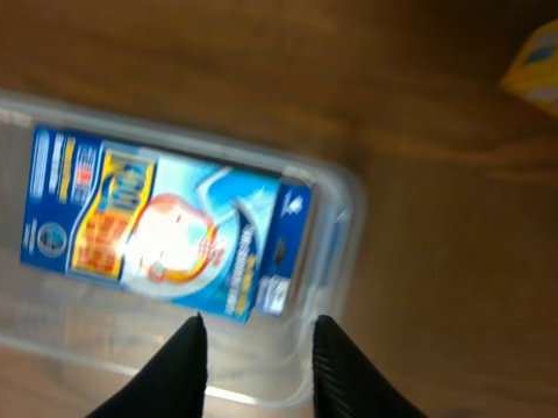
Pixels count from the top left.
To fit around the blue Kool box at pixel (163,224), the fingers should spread 10 centimetres.
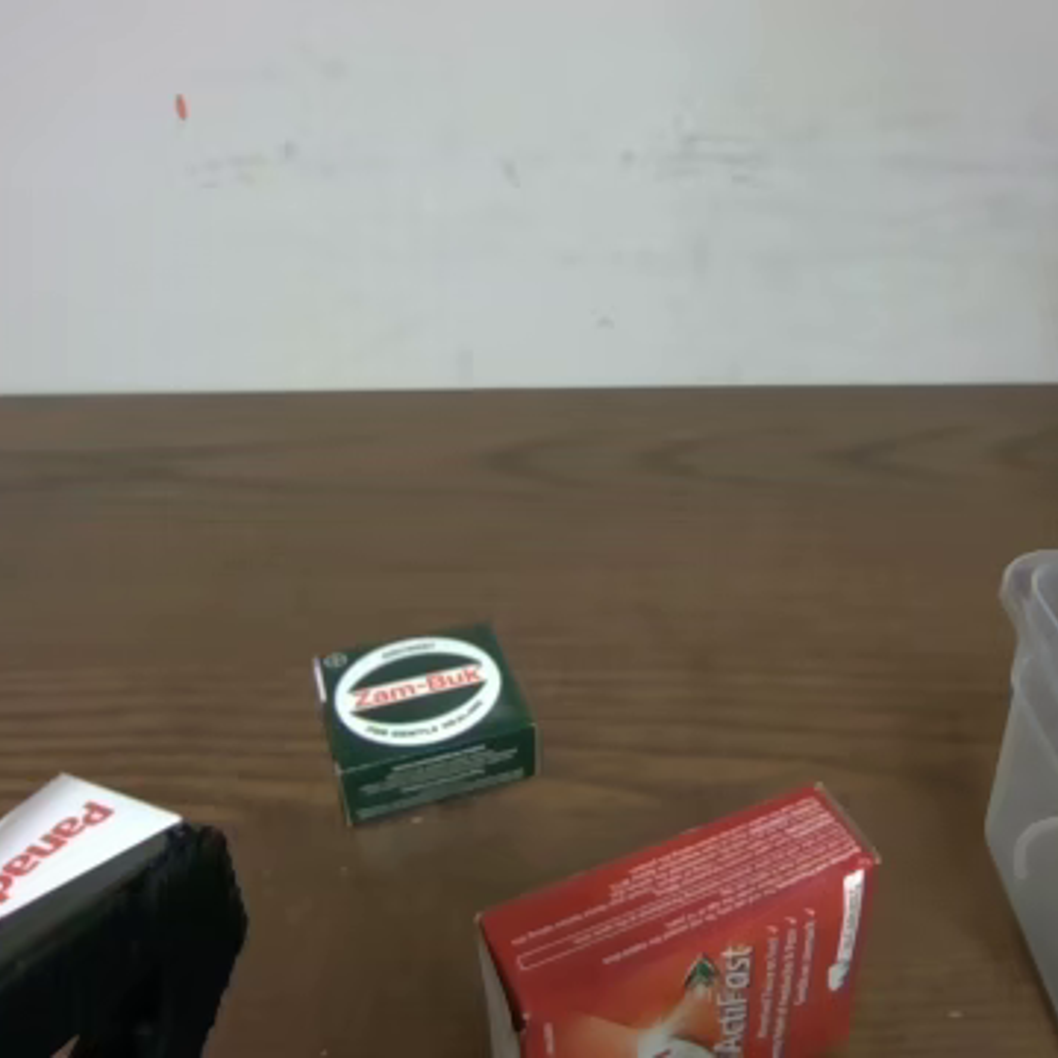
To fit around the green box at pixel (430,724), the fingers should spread 6 centimetres.
